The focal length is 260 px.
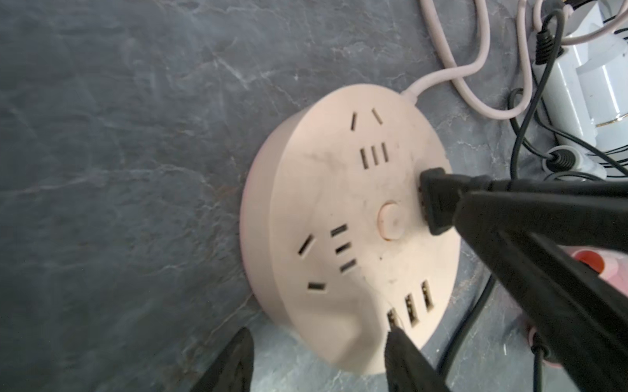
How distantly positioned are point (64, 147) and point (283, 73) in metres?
0.081

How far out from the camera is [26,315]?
0.073 m

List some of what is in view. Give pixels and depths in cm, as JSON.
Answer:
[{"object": "black plug", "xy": [438, 202], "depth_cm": 11.2}]

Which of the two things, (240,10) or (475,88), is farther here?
(475,88)

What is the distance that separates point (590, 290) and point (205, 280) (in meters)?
0.126

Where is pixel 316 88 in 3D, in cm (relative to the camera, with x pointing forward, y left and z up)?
(12.7, -0.1, 4.9)

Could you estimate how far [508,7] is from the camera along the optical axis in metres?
0.266

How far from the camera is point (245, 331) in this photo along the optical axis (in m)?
0.091

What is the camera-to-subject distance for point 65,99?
3.08 inches

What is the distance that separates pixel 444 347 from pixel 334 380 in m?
0.091

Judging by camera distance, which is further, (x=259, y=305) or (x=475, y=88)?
(x=475, y=88)

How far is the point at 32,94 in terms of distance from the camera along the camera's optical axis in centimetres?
7.5

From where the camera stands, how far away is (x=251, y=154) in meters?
0.108

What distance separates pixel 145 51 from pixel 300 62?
0.062m

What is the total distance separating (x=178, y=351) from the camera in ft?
0.298

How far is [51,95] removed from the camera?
3.02 inches

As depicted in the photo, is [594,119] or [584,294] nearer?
[584,294]

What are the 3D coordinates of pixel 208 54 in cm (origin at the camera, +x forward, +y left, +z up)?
(10.0, 4.0, 5.1)
